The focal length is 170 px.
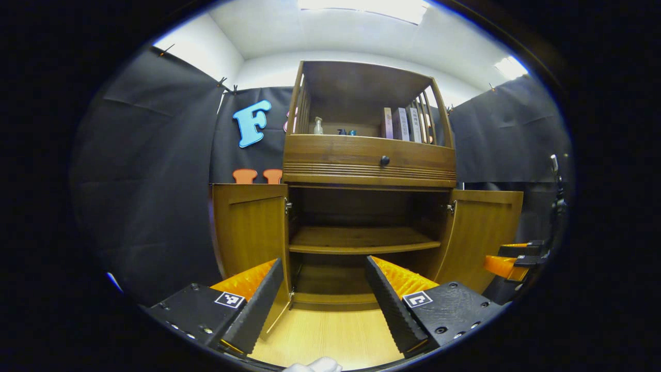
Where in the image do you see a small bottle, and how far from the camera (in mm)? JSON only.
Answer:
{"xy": [318, 125], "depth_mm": 716}

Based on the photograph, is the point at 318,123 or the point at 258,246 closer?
the point at 258,246

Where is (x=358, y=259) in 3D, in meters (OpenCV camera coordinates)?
(0.161, 0.433, 0.802)

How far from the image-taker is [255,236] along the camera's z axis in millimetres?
270

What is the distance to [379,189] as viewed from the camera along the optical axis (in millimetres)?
427

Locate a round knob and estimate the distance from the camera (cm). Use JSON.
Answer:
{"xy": [384, 160], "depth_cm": 40.5}

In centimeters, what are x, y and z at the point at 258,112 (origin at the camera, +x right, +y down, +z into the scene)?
(-42.8, -52.7, 85.4)

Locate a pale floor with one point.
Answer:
(330, 338)

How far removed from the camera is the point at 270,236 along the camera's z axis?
0.334 metres

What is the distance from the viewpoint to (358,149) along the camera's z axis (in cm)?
42.3

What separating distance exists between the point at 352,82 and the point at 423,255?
0.873m

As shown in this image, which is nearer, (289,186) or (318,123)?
(289,186)

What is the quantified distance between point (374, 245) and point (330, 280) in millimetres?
328

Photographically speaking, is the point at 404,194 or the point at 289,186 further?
the point at 404,194

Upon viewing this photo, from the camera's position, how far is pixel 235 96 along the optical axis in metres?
0.849

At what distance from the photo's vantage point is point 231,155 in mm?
841

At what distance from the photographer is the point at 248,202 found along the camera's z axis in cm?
24.9

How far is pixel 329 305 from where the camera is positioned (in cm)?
45.8

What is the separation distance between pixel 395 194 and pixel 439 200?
29.6 cm

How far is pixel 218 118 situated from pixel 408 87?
3.614 feet
